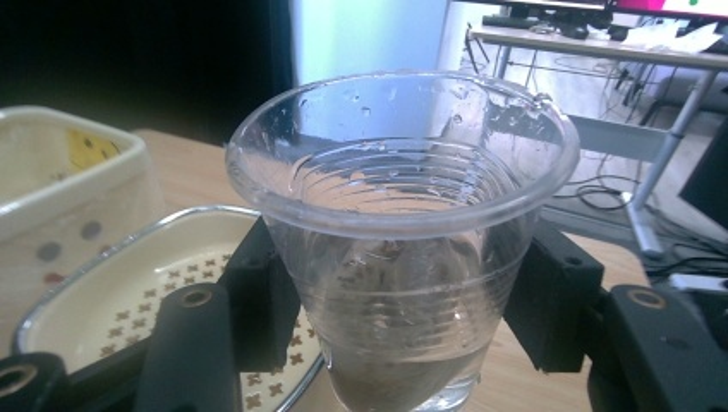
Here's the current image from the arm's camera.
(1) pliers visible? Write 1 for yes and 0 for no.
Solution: 0
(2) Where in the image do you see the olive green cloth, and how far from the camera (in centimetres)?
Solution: This image doesn't seem to have an olive green cloth in it.
